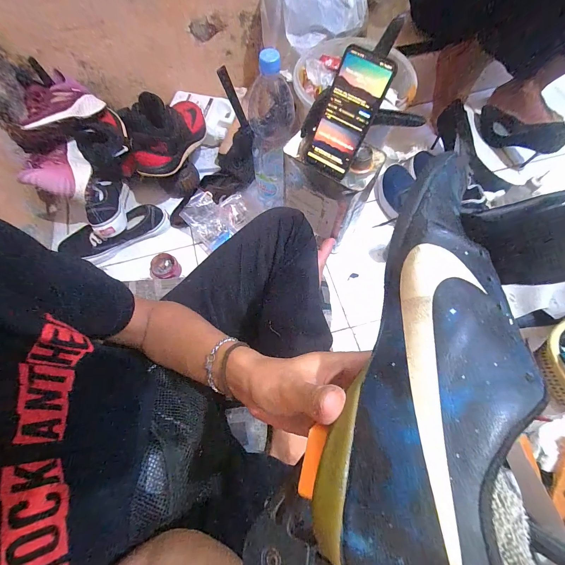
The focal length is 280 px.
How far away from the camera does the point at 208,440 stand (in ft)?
1.342

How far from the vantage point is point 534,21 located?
0.653 m

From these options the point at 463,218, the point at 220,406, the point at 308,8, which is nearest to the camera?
the point at 463,218

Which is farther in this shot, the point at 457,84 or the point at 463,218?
the point at 457,84

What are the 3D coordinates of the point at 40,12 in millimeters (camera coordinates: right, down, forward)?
(-489, -545, 566)

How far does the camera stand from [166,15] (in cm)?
61.8

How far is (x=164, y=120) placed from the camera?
1.874 ft

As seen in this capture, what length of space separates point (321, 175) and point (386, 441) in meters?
0.444

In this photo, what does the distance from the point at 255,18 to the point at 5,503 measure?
0.949 metres

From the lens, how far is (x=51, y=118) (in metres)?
0.545

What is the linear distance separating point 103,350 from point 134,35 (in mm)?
721

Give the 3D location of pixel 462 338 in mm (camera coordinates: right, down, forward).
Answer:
(86, 27, 135)

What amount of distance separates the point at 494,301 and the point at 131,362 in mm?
383

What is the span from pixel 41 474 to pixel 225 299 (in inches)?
11.97

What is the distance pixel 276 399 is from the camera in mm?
203

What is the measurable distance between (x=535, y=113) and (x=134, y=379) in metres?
1.175

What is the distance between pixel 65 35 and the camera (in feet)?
1.973

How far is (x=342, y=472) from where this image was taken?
0.131 meters

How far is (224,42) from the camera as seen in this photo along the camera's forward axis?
718 mm

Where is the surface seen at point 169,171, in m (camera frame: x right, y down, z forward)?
(-0.246, -0.242, 0.612)

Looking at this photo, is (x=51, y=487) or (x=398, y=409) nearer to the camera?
(x=398, y=409)

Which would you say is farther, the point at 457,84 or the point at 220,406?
the point at 457,84

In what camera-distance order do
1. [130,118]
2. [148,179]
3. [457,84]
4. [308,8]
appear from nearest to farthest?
[130,118] < [308,8] < [148,179] < [457,84]
